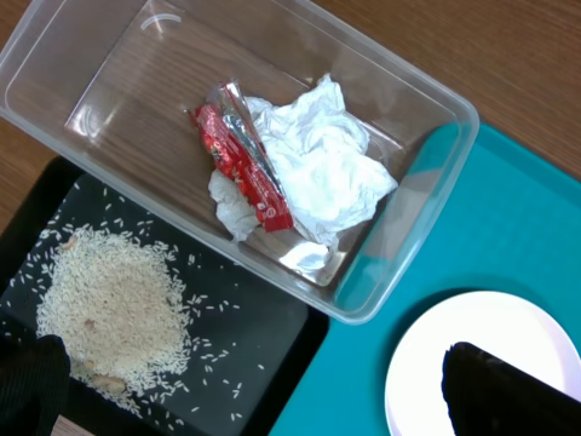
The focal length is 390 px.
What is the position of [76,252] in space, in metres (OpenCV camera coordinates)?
(-0.193, 0.031, 0.339)

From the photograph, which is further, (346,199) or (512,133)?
(512,133)

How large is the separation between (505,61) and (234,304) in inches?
14.44

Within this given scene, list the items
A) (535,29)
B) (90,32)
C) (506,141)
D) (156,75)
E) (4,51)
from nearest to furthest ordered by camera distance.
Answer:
(4,51), (90,32), (156,75), (506,141), (535,29)

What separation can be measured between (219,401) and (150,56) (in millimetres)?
328

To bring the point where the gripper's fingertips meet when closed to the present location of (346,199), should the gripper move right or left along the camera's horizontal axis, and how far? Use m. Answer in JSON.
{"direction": "right", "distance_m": 0.058}

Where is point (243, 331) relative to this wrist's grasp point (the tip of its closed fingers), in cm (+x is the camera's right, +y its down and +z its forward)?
(-3.4, 7.0, 26.3)

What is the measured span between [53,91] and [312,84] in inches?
8.99

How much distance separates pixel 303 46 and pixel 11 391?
331 millimetres

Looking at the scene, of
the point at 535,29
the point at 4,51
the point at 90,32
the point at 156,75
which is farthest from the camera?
the point at 535,29

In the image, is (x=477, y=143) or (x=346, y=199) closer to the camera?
(x=346, y=199)

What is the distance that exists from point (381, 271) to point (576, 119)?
0.294 meters

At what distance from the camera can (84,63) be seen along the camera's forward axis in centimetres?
33.0

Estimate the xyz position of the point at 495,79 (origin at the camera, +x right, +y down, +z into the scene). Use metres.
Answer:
(0.207, -0.141, 0.415)

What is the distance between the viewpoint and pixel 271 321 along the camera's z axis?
14.25 inches

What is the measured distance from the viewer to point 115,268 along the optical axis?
34.3 cm

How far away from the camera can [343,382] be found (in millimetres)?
367

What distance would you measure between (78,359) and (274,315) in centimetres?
18.0

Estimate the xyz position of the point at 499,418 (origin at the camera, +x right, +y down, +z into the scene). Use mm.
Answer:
(40, 39, 79)

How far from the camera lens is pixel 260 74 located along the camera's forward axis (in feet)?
1.242

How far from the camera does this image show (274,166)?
328mm

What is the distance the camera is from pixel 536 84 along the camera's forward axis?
0.421 meters

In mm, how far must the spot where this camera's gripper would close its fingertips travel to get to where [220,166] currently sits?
253

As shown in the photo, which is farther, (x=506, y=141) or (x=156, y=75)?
(x=506, y=141)

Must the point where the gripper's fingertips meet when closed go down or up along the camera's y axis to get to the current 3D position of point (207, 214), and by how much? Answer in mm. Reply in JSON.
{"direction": "up", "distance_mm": 37}

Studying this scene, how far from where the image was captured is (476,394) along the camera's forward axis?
0.280 ft

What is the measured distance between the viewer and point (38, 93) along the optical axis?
0.291 m
